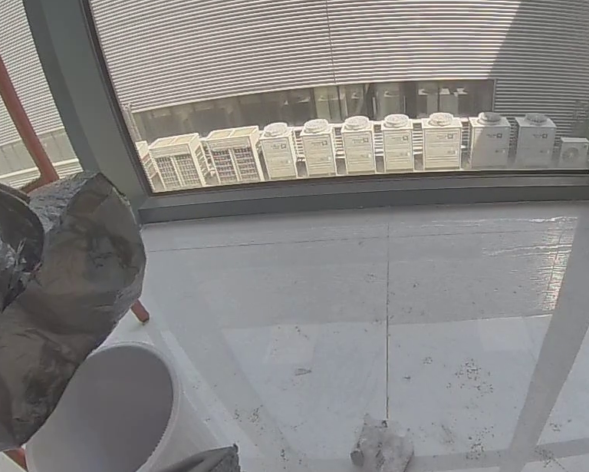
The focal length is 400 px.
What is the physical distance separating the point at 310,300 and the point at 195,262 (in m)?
0.339

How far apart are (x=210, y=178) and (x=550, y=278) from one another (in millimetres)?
890

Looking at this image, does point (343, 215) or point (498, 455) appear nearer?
point (498, 455)

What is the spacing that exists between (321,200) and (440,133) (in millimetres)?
339

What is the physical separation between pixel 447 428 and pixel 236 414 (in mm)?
350

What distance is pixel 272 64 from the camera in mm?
902

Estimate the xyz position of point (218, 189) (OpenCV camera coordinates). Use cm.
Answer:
(-21.0, -12.8, 112.9)

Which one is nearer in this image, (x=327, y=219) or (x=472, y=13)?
(x=472, y=13)

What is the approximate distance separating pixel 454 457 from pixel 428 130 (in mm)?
724

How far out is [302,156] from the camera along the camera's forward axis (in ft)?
3.351

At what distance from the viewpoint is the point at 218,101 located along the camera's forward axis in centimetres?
98.6

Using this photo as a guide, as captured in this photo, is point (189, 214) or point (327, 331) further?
point (189, 214)

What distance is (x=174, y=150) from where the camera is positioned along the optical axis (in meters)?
1.089

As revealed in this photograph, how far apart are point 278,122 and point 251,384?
0.610 metres

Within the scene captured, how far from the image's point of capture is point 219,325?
2.680ft

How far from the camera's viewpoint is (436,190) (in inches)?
36.03

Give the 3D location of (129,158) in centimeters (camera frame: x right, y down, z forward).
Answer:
(-45.4, -20.7, 109.3)

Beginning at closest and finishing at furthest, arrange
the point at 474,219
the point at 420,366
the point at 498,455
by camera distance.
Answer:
the point at 498,455 → the point at 420,366 → the point at 474,219

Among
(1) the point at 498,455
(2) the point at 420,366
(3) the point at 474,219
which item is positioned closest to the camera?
(1) the point at 498,455

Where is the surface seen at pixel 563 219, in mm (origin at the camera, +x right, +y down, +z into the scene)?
(628, -50, 792)

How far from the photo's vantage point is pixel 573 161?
0.848m

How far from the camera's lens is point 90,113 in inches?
37.06

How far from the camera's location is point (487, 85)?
808 millimetres
